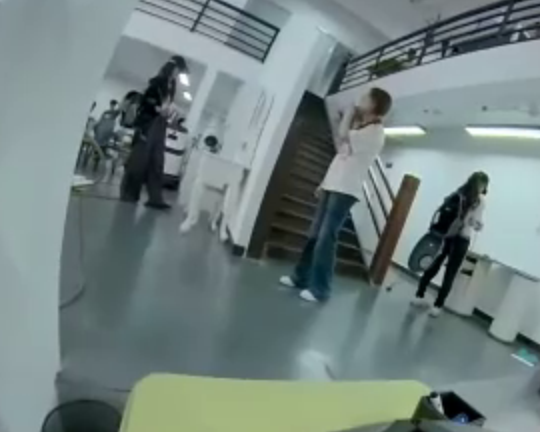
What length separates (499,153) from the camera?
3.02 m

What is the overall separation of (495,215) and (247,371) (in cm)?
322.3

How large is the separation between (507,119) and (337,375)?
3.43 m

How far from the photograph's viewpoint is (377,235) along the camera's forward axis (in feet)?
10.58

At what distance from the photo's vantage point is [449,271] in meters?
2.40

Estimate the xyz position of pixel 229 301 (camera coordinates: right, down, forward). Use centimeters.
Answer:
(-24.7, 46.9, 177.7)

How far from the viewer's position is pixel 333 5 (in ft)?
16.73

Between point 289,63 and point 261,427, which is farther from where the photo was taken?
point 289,63

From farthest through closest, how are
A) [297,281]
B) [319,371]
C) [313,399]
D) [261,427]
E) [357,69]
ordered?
[357,69]
[297,281]
[319,371]
[313,399]
[261,427]

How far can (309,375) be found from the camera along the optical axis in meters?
1.23

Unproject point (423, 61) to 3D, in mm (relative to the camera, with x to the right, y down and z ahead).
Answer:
(1891, -2250, 3709)

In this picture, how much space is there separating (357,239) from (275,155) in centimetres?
141.0

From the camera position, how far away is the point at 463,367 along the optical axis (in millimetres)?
1531

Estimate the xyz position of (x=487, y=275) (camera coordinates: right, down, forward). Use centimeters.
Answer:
(222.7, 58.2, 257.6)

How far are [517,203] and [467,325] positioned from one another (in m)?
1.57

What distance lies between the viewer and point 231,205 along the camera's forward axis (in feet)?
9.92

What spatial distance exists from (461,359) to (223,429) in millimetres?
1964

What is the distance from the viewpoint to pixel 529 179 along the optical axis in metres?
2.57

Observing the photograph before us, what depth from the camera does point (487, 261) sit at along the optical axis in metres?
2.54

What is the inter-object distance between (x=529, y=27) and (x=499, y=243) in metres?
2.36

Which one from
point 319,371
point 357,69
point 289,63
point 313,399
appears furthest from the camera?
point 357,69

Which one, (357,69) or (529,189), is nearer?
(529,189)

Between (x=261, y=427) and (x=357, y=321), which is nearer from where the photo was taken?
(x=261, y=427)
